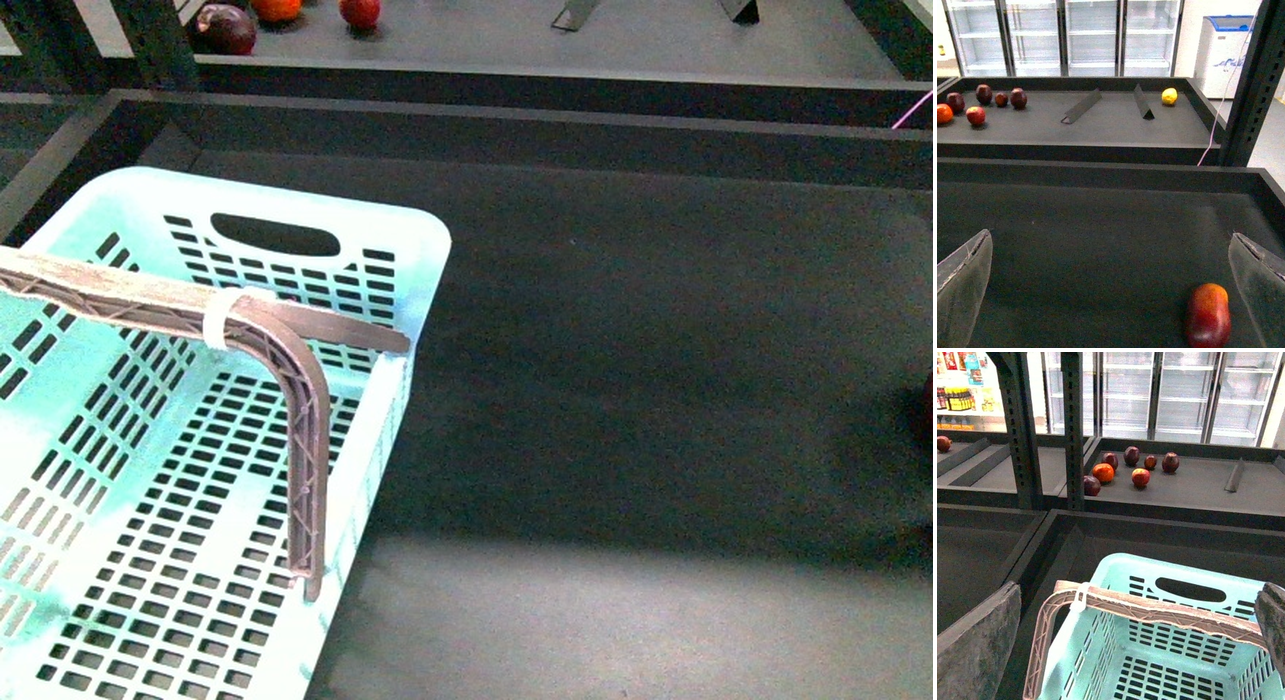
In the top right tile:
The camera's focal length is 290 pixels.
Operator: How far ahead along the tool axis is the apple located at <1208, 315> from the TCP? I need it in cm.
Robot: About 20.6cm.
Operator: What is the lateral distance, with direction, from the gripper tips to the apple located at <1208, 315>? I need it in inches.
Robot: Right: 7.2in.
